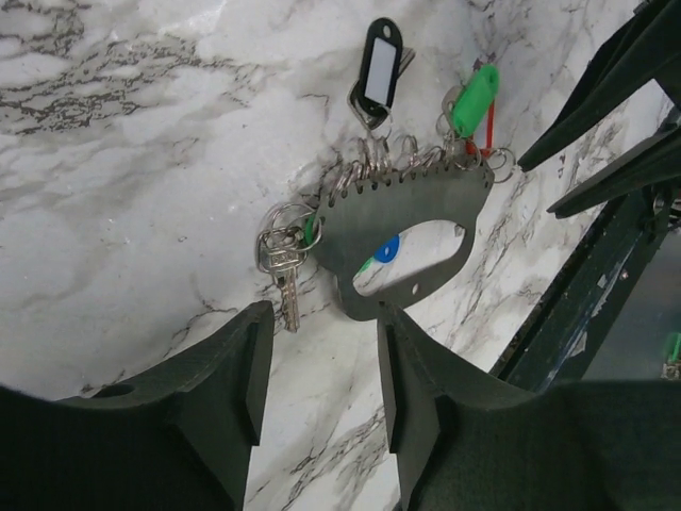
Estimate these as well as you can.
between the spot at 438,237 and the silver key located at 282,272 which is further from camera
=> I'd go with the spot at 438,237.
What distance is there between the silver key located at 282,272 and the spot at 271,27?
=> About 10.6 cm, straight-line.
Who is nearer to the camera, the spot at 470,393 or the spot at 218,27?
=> The spot at 470,393.
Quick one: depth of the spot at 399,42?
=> Around 21.4 cm.
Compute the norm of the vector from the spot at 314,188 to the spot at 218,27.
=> Best guess: 7.7 cm.
